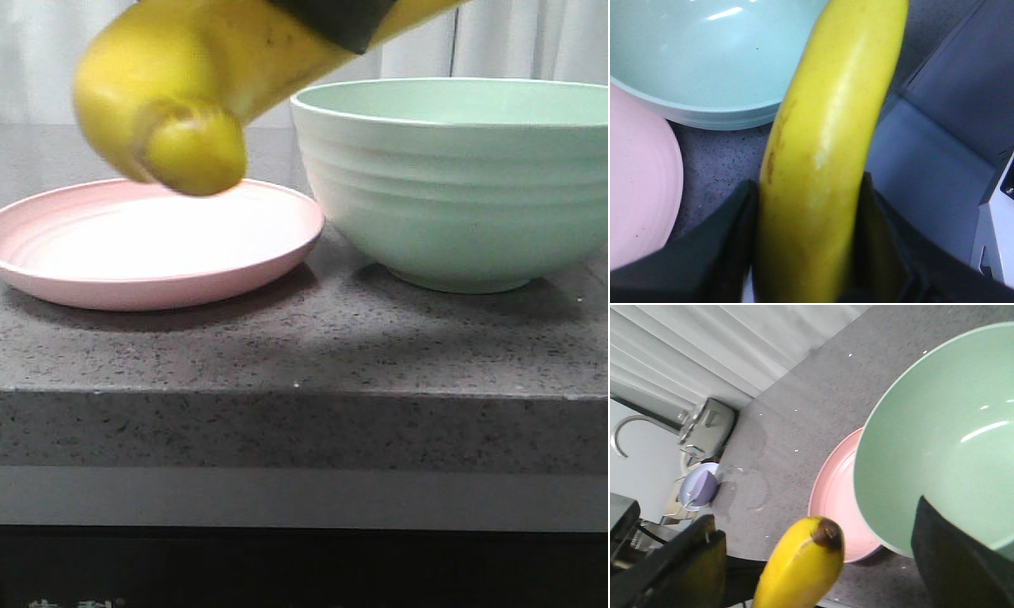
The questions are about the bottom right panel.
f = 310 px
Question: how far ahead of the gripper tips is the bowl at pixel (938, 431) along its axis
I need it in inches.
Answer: 8.4 in

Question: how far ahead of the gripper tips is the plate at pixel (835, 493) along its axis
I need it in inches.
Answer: 12.9 in

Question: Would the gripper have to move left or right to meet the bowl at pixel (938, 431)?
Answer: right

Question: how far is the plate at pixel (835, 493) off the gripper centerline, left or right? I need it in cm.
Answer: right by 3.3 cm

